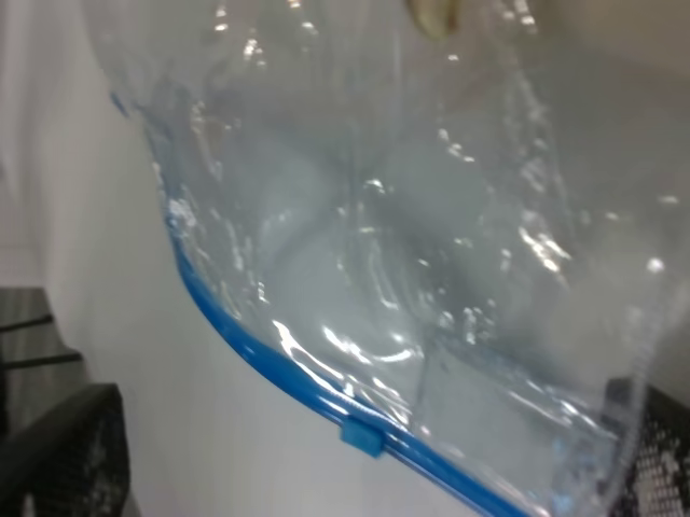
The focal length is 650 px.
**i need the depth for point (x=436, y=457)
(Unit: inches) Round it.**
~6in

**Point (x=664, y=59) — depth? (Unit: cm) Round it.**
~13cm

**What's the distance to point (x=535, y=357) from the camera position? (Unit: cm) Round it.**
~15cm

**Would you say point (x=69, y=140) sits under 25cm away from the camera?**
nope

